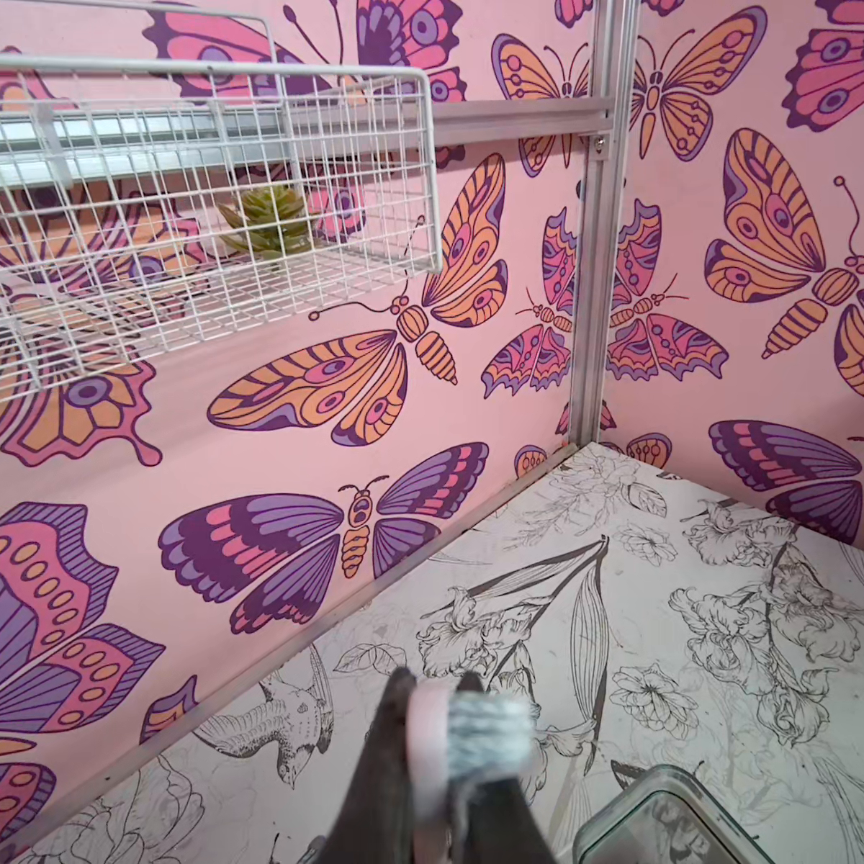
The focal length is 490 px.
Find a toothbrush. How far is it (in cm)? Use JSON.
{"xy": [471, 730], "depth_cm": 7.4}
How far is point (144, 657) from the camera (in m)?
0.392
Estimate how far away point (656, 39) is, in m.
0.518
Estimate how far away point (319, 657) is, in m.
0.445
